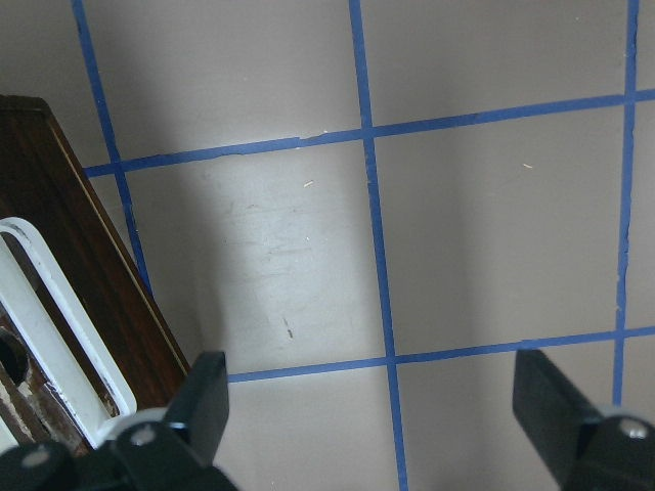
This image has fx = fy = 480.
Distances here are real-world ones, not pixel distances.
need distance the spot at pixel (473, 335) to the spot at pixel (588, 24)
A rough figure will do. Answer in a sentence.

The estimated distance from the spot at pixel (588, 24) to the spot at pixel (473, 335) is 305 millimetres.

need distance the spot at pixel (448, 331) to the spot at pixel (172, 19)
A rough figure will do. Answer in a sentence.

The estimated distance from the spot at pixel (172, 19) to the spot at pixel (448, 331) is 391 millimetres.

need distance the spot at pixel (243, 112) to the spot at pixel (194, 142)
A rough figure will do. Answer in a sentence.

The estimated distance from the spot at pixel (194, 142) to the spot at pixel (243, 112) is 53 millimetres.

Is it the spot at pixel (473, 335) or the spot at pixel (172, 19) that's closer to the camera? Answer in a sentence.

Between the spot at pixel (473, 335) and the spot at pixel (172, 19), the lens is nearest to the spot at pixel (172, 19).

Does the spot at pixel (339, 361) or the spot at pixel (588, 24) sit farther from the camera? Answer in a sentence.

Out of the spot at pixel (339, 361) and the spot at pixel (588, 24), the one further from the camera is the spot at pixel (339, 361).

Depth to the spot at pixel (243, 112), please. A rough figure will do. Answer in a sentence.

Seen from the camera, the spot at pixel (243, 112) lies at a depth of 432 millimetres.

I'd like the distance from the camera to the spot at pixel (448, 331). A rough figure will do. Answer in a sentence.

In this image, the depth of the spot at pixel (448, 331) is roughly 492 millimetres.

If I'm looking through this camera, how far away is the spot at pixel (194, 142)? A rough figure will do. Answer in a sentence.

Looking through the camera, the spot at pixel (194, 142) is about 439 millimetres away.

